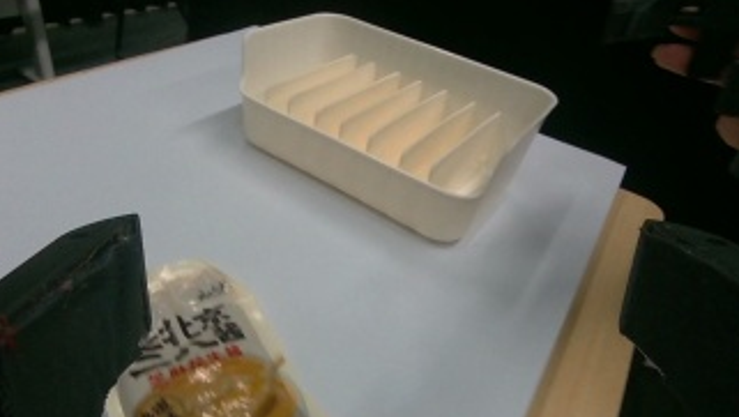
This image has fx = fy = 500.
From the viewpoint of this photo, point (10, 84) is 166.9 centimetres away.
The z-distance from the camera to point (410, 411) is 26.1 centimetres.
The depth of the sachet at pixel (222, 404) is 22.2 centimetres.
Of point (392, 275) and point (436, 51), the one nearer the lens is point (392, 275).
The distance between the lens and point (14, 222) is 31.5 centimetres.
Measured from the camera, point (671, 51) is 32.1 centimetres away.
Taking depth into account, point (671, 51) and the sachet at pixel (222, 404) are 33.0 centimetres apart.
